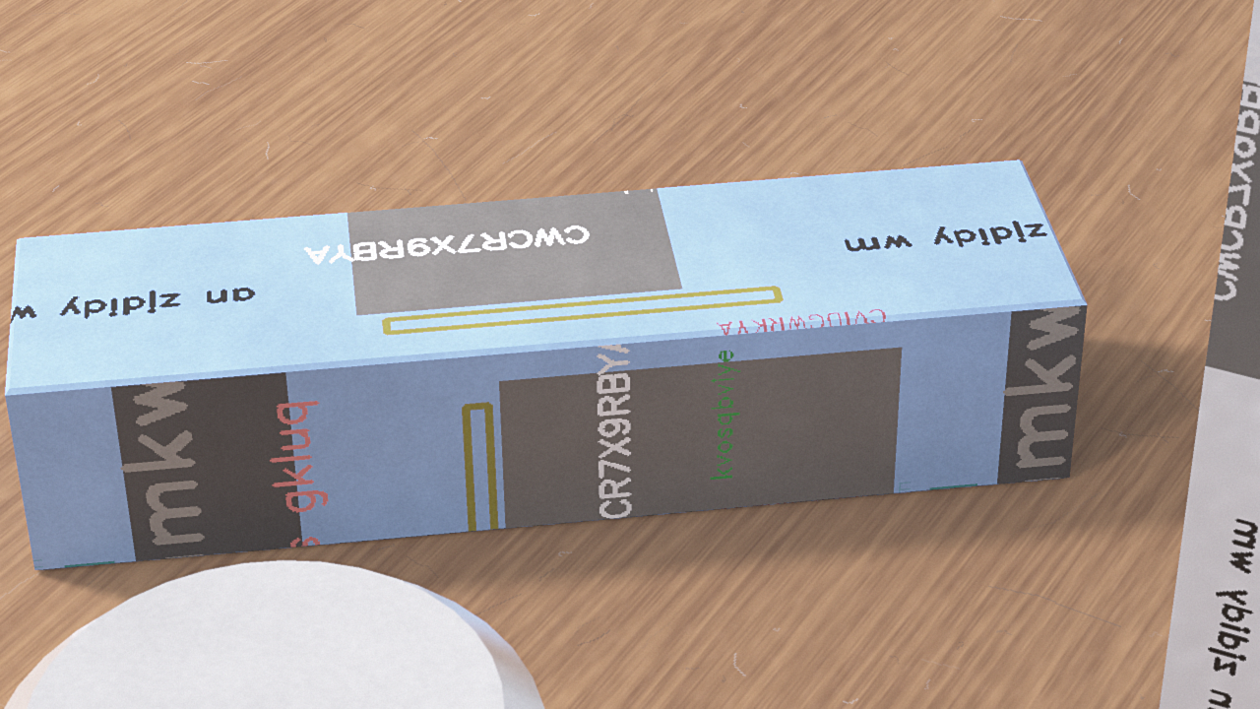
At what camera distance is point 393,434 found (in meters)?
0.485

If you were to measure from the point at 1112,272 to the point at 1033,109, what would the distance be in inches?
2.45

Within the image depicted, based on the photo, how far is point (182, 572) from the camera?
1.617 feet

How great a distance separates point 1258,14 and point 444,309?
6.93 inches

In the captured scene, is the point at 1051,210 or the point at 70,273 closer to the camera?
the point at 70,273

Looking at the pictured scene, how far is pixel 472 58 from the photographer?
634mm

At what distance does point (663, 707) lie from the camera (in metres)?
0.464

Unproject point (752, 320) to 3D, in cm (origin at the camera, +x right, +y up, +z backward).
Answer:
(2.1, 0.6, -48.4)

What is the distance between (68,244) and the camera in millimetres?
505

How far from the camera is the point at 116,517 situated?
1.601ft

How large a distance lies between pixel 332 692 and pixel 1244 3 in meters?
0.430

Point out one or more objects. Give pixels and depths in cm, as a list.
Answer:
- box [537,361]: 48.0 cm

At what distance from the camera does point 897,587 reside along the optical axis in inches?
19.21

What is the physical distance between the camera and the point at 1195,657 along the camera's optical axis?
0.414 meters

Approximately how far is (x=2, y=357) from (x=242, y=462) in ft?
0.269

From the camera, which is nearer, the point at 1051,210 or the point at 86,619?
the point at 86,619

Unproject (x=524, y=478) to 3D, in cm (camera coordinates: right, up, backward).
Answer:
(-1.8, -2.1, -49.4)
